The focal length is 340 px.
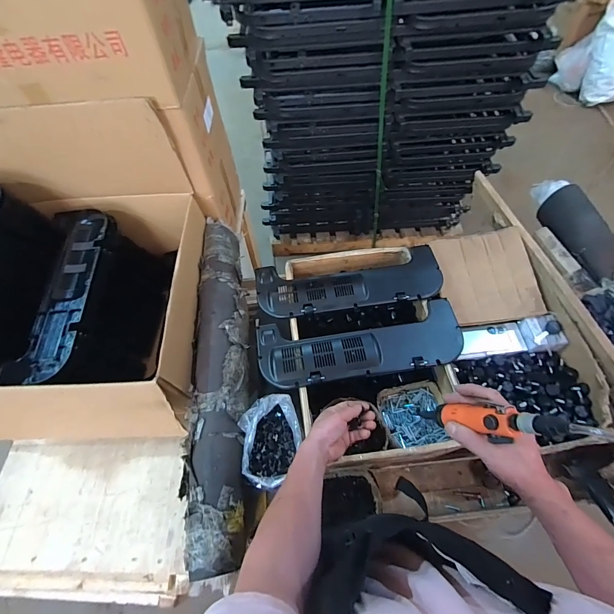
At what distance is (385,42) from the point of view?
1.087 m

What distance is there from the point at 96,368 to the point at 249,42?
110.9cm

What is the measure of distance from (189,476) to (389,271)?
0.663 m

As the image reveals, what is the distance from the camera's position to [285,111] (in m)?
1.324

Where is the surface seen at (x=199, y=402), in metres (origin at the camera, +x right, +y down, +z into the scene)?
(-0.236, 0.210, 0.751)

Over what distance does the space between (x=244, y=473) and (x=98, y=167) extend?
33.13 inches

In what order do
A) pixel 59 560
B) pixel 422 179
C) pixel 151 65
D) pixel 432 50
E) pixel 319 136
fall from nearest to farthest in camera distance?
pixel 151 65 < pixel 59 560 < pixel 432 50 < pixel 319 136 < pixel 422 179

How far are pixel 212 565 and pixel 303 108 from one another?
1.420m

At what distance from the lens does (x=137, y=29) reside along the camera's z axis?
0.630 meters

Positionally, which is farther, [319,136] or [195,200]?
[319,136]

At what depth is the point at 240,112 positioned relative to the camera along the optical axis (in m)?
2.065

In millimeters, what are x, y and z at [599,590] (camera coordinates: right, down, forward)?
(337, 327, 393)

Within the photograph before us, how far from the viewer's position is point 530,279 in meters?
0.920

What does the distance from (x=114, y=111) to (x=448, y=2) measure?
108.2cm

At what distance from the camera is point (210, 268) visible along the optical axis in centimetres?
93.5

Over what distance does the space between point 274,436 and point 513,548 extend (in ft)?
3.829

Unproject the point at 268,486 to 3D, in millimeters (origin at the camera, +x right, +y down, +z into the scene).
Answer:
(-77, 363, 688)

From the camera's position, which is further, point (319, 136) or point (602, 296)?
point (319, 136)

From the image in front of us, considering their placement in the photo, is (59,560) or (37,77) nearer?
(37,77)

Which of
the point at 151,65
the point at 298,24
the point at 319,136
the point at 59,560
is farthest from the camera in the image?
the point at 319,136

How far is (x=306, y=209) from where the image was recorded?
1976 mm

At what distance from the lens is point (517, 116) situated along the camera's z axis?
53.56 inches

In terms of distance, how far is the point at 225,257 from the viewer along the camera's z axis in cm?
95.1
